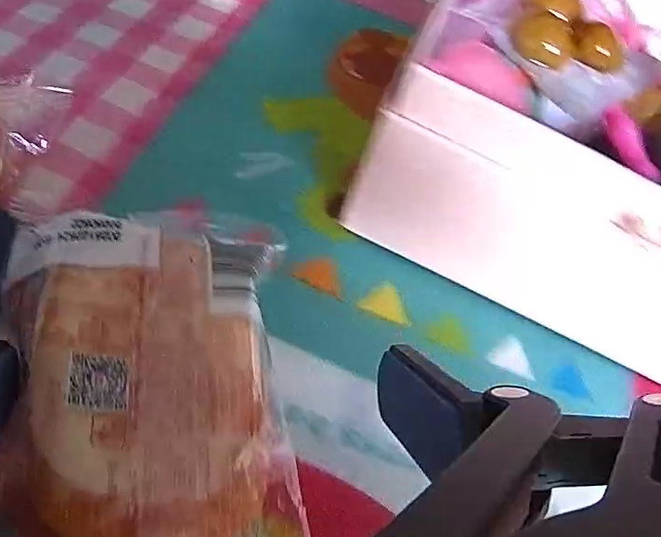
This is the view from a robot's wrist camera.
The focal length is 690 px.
What depth would a depth sensor at the camera report for point (319, 473)?
178 mm.
distance camera point (167, 277)
151 mm.
Is point (498, 478) in excess of 180 mm from the lens?
No.
please estimate depth for point (168, 91)
253 mm.
How far off is point (344, 142) from whoever took this picture?
259 mm.
Depth of point (134, 66) from the viewer?
258 mm.
